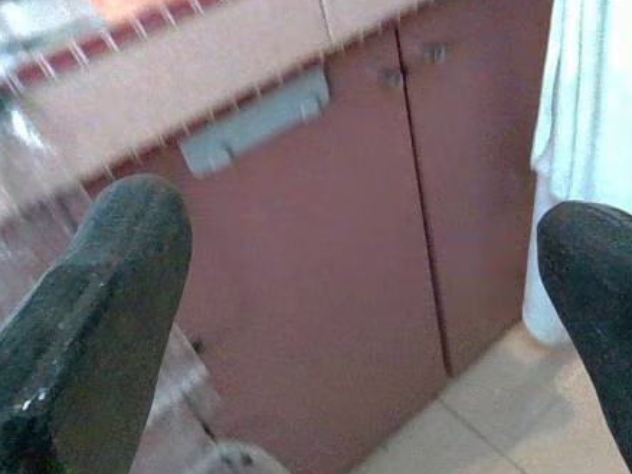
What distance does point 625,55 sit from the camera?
0.565 metres

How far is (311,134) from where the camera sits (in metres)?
0.535

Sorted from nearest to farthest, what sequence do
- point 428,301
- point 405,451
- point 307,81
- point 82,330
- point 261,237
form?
point 82,330 → point 307,81 → point 261,237 → point 428,301 → point 405,451

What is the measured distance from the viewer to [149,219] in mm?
90

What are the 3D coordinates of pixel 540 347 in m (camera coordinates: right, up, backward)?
(0.374, -0.184, -0.967)

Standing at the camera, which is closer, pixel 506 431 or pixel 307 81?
pixel 307 81

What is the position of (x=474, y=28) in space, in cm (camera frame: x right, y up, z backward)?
(16.6, 21.9, -59.1)

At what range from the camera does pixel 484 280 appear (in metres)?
0.882

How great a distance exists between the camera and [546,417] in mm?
893

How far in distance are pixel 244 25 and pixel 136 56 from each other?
7.7 cm

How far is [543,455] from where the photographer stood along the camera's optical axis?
86.0 cm

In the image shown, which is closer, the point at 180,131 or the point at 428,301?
the point at 180,131

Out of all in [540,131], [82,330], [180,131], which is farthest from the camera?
[540,131]

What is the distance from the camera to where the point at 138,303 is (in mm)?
80

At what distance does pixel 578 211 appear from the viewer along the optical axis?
0.097m

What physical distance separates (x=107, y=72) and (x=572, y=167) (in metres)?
0.524

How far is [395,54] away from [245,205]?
0.204 meters

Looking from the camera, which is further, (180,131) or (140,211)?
(180,131)

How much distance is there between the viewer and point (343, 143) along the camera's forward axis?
0.565 meters

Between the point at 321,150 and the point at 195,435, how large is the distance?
33.3cm

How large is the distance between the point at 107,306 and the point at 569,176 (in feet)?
2.242

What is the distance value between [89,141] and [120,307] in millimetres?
326

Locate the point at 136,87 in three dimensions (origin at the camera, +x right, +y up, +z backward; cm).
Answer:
(-11.5, 9.6, -36.9)
